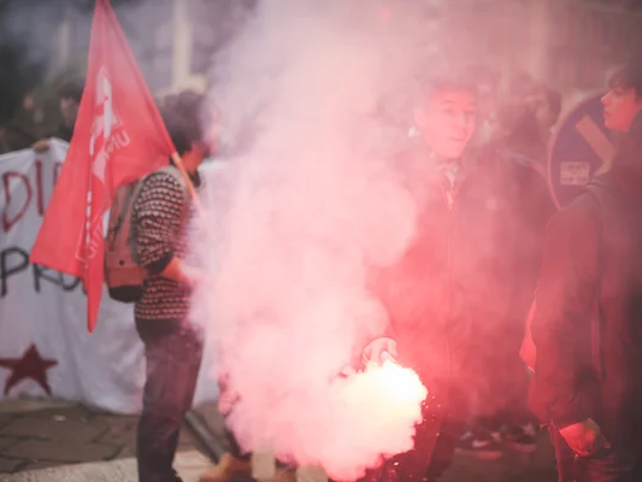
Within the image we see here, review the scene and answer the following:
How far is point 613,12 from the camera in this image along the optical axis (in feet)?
14.7

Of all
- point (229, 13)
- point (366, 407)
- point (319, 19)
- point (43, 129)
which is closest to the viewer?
point (366, 407)

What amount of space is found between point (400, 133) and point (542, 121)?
3.49 ft

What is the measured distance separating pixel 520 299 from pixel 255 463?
197 centimetres

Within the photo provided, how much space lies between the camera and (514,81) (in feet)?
15.8

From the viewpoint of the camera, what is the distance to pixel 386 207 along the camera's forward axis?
11.9ft

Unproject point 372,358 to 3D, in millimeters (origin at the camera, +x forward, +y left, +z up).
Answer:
(2906, -222, -503)

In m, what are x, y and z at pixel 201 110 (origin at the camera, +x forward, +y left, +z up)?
(3.85, 0.68, 0.74)

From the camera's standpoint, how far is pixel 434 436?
11.3 ft

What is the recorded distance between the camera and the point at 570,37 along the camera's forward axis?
489 centimetres

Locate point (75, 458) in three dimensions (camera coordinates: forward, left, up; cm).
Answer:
(461, 168, -148)

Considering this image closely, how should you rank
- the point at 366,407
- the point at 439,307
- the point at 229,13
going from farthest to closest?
1. the point at 229,13
2. the point at 439,307
3. the point at 366,407

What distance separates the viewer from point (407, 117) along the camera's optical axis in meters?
4.50

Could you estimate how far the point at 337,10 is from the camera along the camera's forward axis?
4103 millimetres

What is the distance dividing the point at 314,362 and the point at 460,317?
0.85 metres

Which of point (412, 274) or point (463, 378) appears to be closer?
point (412, 274)

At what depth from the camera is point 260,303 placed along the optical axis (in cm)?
408

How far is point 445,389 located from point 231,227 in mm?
2025

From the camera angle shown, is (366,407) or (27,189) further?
(27,189)

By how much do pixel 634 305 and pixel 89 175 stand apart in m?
2.85

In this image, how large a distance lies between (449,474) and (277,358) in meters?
1.56

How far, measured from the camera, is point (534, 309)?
10.8 ft

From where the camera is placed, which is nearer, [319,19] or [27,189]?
[319,19]
